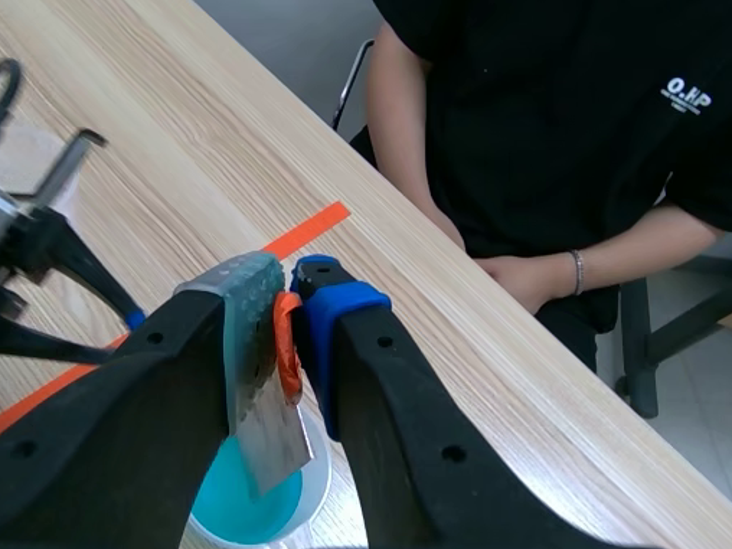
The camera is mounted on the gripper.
Now determine: the surface at x=301, y=542 or the surface at x=358, y=238, which is farther from the camera?
The farther one is the surface at x=358, y=238.
Taking 30 cm as the threshold, is the surface at x=298, y=108 beyond it from the camera?
yep
What is the Euclidean distance between the surface at x=298, y=108 and the surface at x=45, y=427 in centimeters?
Just about 58 cm.
Looking at this photo, what's the depth of the surface at x=183, y=239 in centimeters?
Its depth is about 49 cm.
Judging from the image, how far is the surface at x=154, y=101 from the surface at x=183, y=239 in centimeters?
About 17 cm.
How far from the camera would you say the surface at x=45, y=427 is in centimeters?
The surface at x=45, y=427 sits about 7 cm away.
In this picture, how far from the camera is the surface at x=154, y=101 in centimeters?
It's roughly 56 cm from the lens.
